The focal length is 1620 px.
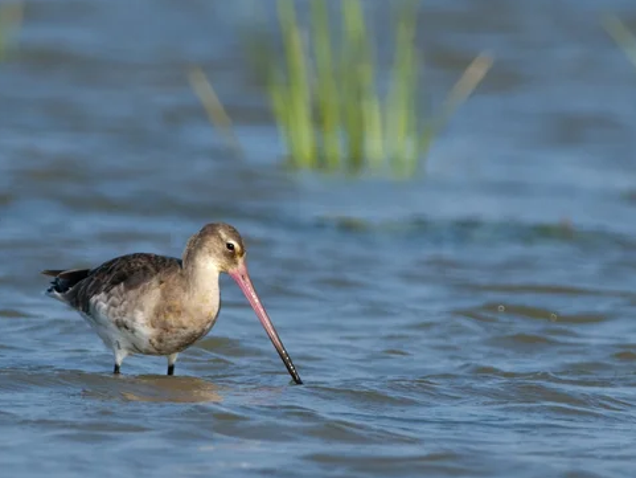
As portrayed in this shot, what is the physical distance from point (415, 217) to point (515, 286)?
1.61m

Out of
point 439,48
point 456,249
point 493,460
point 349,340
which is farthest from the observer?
point 439,48

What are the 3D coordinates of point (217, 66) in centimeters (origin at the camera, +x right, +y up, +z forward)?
(-91, 155, 1463)

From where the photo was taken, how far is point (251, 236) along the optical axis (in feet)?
32.1

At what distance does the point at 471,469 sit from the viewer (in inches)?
219

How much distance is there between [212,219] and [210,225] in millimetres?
3698

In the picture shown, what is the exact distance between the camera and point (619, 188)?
36.7ft

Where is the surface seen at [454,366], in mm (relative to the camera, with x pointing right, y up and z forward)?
(606, -565, 7215)

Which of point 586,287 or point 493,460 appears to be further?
point 586,287

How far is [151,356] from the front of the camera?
758 centimetres

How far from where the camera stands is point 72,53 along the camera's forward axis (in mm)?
14898

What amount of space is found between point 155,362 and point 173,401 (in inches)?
38.8

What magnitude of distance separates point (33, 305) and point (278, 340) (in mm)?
1949

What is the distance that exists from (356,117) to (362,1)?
243 inches

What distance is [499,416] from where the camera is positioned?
632 centimetres

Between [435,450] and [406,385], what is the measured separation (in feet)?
3.36

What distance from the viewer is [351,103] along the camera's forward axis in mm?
10469

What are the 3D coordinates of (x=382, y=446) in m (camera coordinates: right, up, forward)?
(0.23, -0.74, 5.80)

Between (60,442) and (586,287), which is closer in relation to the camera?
(60,442)

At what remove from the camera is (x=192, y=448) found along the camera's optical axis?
18.8 feet

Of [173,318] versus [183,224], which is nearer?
[173,318]

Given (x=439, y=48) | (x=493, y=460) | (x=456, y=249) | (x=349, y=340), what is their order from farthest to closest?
(x=439, y=48)
(x=456, y=249)
(x=349, y=340)
(x=493, y=460)

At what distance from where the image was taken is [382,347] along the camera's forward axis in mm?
7561
